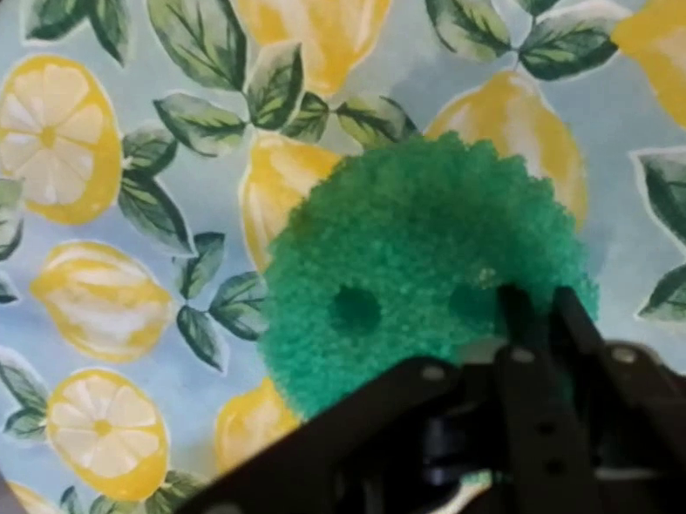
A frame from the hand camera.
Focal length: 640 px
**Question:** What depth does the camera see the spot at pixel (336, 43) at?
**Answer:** 24.2 cm.

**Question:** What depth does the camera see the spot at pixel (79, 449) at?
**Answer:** 36.4 cm.

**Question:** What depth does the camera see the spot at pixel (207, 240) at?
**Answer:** 29.1 cm.

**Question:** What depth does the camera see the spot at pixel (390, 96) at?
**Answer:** 23.8 cm.

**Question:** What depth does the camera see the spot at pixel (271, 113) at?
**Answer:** 26.1 cm.

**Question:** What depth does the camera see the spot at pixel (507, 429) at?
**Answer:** 9.5 cm.

